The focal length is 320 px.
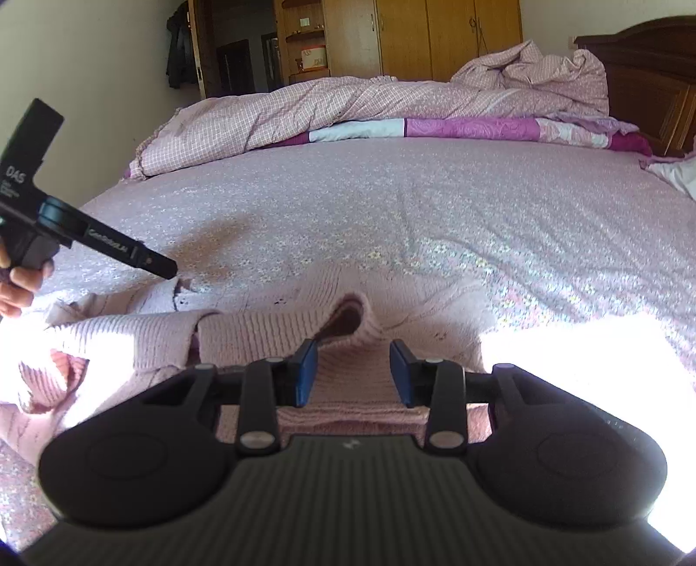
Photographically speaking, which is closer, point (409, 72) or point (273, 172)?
point (273, 172)

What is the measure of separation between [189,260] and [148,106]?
2523mm

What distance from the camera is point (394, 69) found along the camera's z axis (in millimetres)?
2114

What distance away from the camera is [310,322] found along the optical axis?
0.592ft

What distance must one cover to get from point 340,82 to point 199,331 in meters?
0.935

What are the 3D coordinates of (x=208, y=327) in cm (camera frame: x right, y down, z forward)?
(-8.9, 3.5, 18.4)

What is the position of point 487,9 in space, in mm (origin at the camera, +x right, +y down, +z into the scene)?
(1041, -2012, 1729)

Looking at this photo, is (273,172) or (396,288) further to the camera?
(273,172)

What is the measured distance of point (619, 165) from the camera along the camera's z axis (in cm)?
60.3

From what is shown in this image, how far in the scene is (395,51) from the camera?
2.027 m

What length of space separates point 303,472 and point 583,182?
651 mm

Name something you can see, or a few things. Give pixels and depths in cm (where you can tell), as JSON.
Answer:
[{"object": "sweater", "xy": [261, 335], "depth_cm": 18.3}, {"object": "dark wooden headboard", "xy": [643, 87]}, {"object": "crumpled pink checked quilt", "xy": [348, 104], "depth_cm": 84.2}]

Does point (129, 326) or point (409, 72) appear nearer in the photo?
point (129, 326)

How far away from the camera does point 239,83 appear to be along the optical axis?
2.941 meters

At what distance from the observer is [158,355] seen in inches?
7.00

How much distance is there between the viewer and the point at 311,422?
0.149m

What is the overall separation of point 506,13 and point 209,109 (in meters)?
2.335

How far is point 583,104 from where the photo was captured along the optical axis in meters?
0.789
